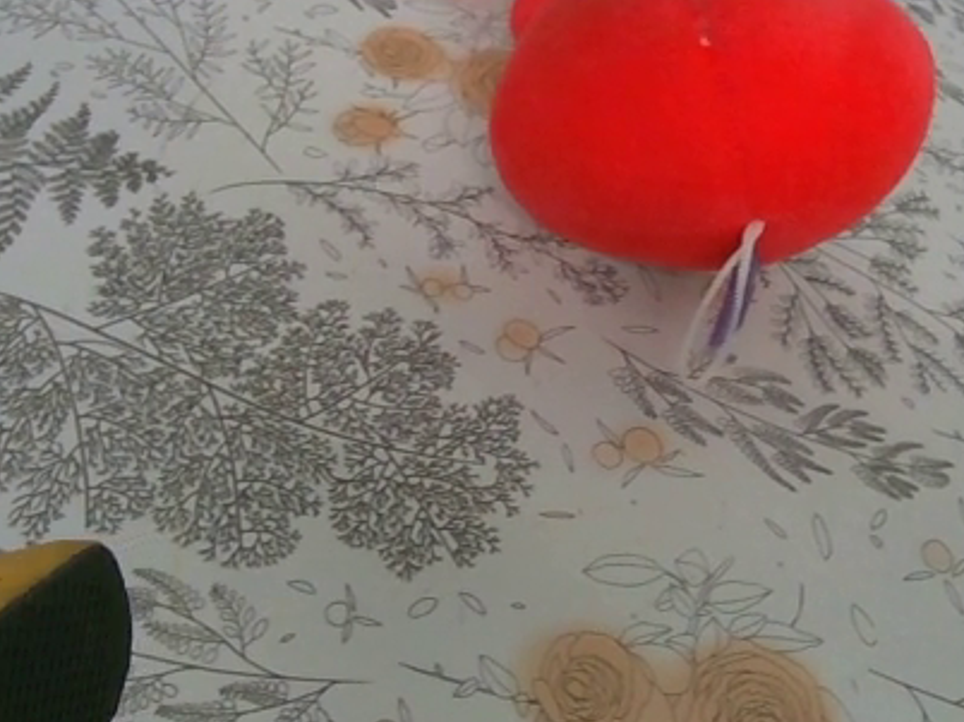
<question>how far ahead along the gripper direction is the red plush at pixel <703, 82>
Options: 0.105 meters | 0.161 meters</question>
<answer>0.161 meters</answer>
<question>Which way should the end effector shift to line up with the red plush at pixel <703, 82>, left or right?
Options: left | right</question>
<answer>right</answer>
